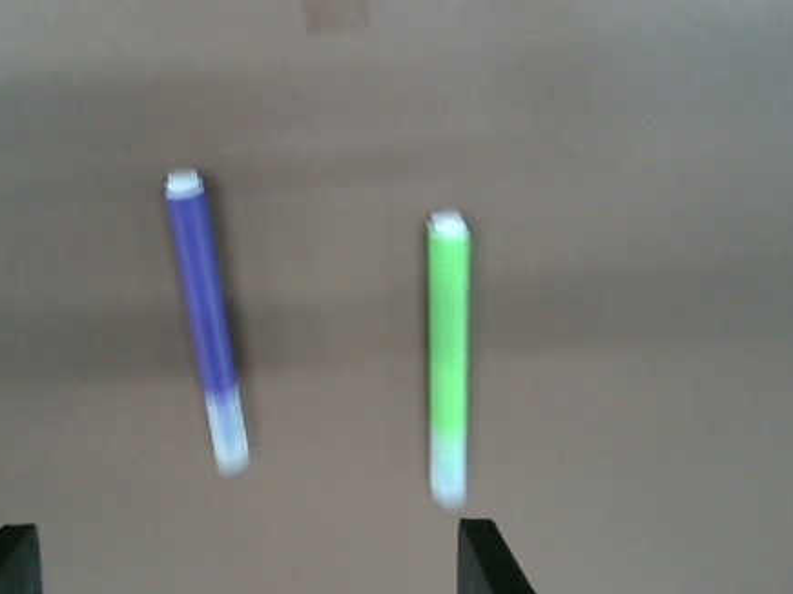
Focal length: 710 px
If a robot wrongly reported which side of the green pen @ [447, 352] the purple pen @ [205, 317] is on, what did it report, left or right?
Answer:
right
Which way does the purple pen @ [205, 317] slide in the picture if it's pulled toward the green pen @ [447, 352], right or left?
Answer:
right
